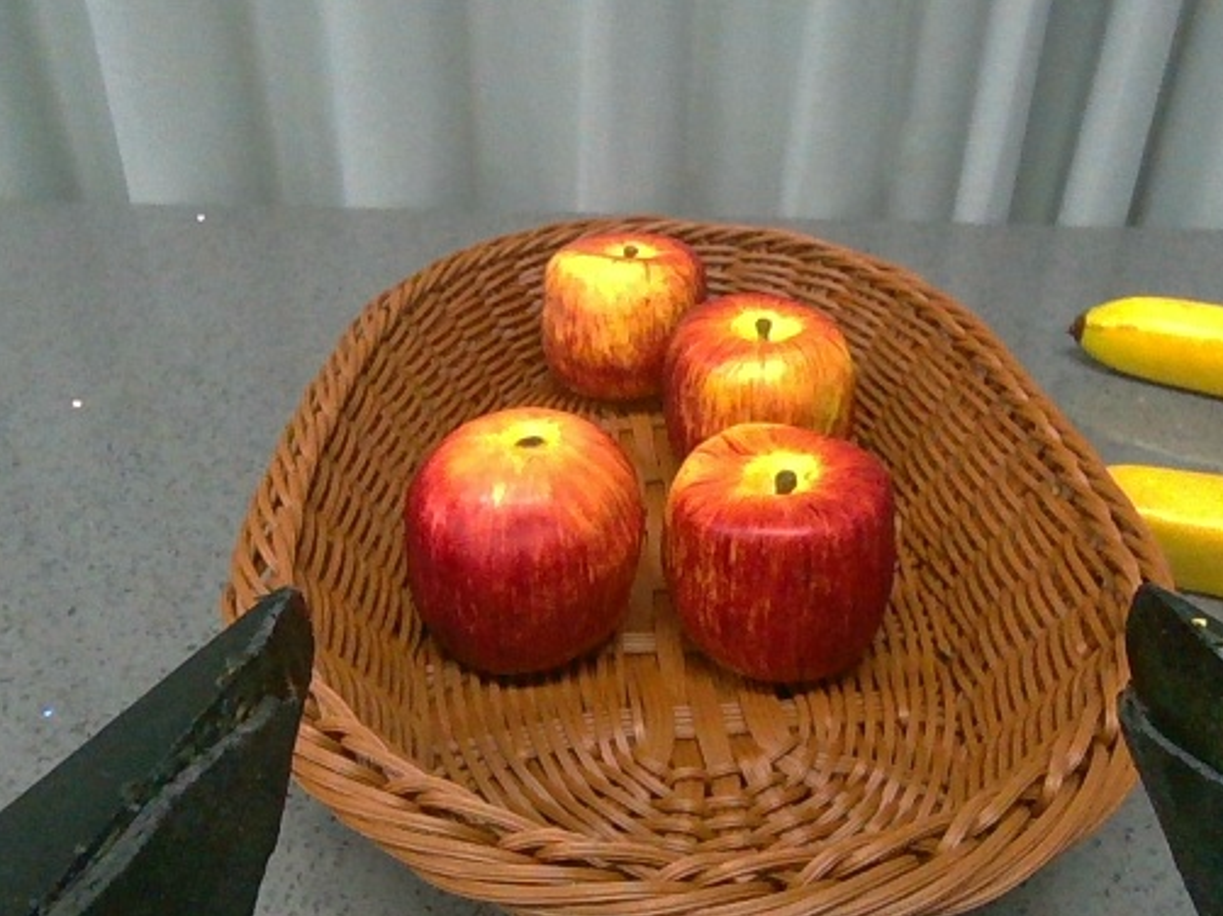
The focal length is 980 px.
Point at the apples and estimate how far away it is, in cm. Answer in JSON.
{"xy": [775, 544], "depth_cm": 24.6}
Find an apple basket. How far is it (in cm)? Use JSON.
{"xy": [690, 873], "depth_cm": 16.7}
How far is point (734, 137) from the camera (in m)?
0.679
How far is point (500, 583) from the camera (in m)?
0.251
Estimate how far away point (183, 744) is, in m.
0.075
